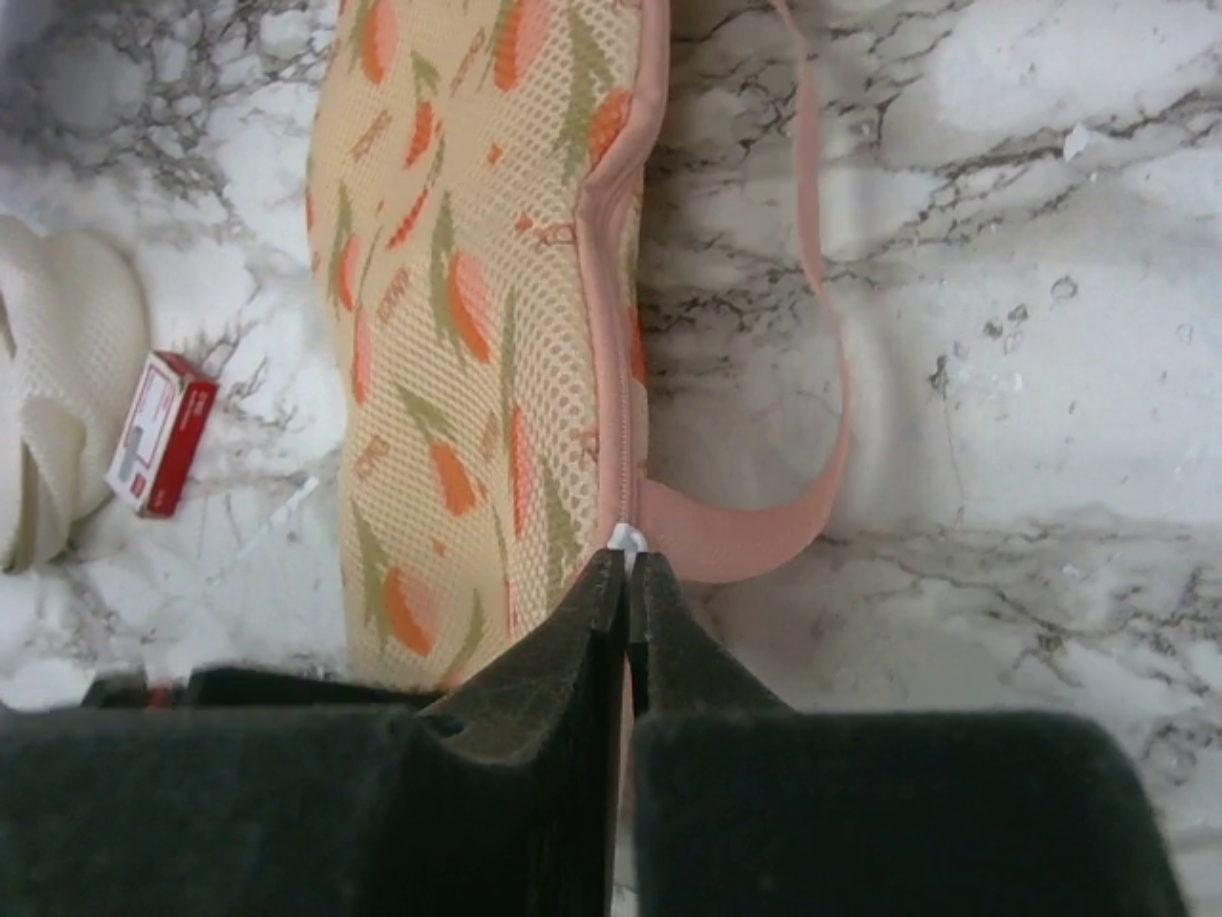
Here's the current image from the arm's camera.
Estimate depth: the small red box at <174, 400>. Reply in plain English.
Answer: Roughly 15 inches from the viewpoint.
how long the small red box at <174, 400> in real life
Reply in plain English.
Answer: Estimated 3 inches.
